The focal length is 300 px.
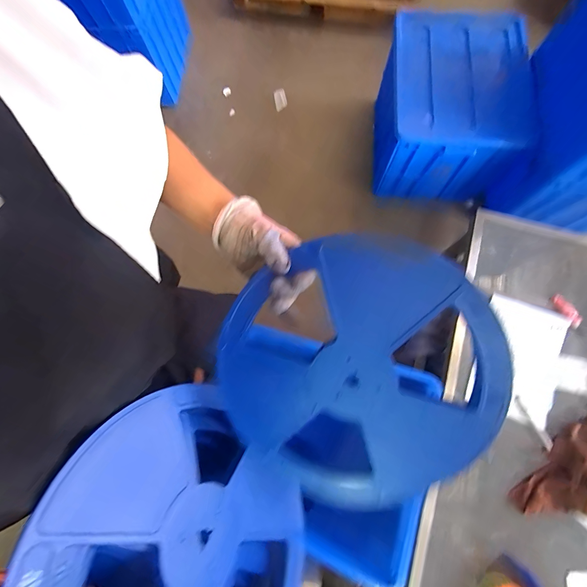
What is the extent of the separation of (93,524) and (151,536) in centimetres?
5.6

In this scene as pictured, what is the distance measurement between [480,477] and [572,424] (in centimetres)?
26.2

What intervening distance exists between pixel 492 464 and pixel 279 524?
0.66 metres

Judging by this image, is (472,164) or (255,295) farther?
(472,164)

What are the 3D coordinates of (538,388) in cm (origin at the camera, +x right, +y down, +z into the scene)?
(63.6, 24.7, 76.7)

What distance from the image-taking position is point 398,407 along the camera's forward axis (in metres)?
0.33

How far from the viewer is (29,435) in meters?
0.21

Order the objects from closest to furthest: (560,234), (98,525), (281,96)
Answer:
(98,525), (560,234), (281,96)

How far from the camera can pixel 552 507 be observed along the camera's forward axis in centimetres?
69.9

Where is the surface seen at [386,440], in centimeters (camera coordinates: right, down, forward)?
(10.7, 16.9, 34.0)

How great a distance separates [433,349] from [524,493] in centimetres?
47.5

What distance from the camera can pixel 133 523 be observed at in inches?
11.17

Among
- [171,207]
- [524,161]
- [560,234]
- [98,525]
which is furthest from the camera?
[524,161]

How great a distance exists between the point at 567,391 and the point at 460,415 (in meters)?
0.69

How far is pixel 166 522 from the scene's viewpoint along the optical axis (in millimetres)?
301

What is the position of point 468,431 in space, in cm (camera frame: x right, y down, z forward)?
(19.1, 15.1, 32.3)

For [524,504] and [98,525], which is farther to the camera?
[524,504]

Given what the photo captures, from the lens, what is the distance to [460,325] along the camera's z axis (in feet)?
2.74

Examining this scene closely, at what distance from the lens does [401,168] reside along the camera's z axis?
1212 mm

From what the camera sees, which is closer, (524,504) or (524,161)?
(524,504)

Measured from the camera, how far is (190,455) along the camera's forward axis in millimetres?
360

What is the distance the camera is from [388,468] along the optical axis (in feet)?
1.13

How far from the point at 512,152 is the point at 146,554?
4.491 ft
